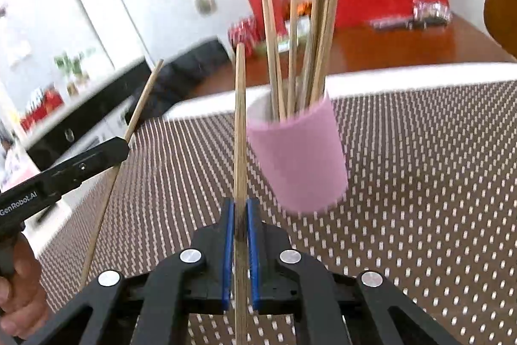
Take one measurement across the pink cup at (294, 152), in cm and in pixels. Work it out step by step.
Real span ≈ 7.7 cm
Edges: (258, 160), (340, 143)
Span in pixels = √((340 - 258)² + (160 - 143)²) = 84 px
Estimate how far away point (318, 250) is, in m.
0.210
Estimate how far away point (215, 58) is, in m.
0.944
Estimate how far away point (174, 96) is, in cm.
82.0
